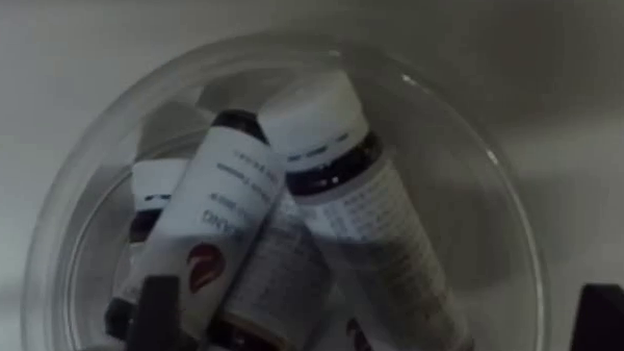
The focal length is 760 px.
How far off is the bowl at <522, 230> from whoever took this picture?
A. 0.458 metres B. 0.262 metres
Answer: B.
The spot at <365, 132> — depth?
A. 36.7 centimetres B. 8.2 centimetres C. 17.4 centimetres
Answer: C.
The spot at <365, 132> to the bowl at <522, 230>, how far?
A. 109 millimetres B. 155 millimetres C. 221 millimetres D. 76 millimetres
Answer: A.
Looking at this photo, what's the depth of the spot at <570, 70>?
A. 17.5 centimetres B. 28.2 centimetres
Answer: B.
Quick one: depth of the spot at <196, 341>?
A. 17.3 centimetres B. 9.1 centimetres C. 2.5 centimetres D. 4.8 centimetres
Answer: A.
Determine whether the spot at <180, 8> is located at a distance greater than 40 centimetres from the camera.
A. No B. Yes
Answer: A.
